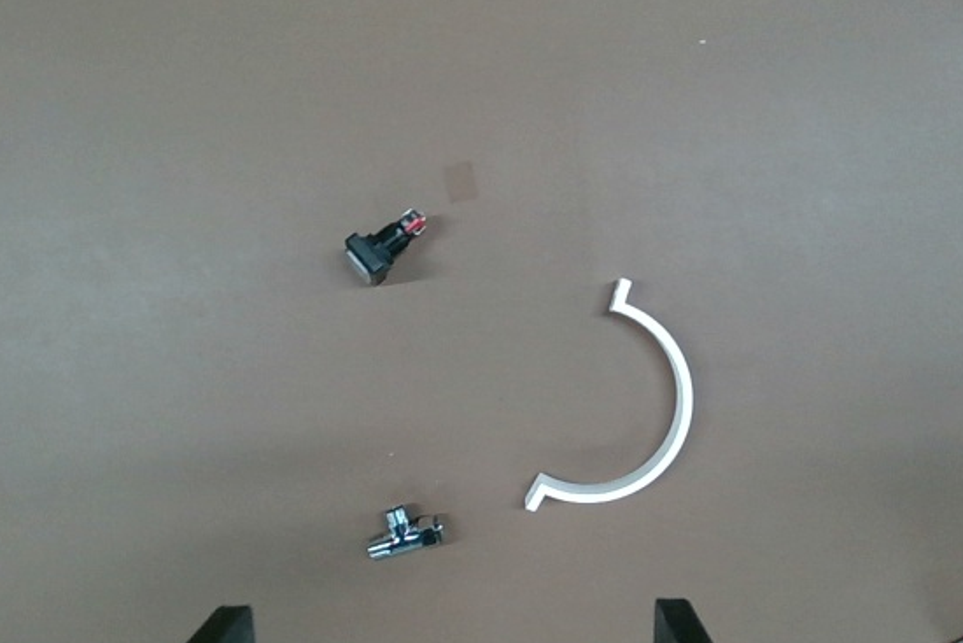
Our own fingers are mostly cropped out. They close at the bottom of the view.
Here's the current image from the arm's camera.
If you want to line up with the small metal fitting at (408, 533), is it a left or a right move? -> left
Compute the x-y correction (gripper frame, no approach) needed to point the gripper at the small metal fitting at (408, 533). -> 6.3 cm to the left, then 10.5 cm down
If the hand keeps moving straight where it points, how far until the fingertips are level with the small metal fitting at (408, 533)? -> ~36.2 cm
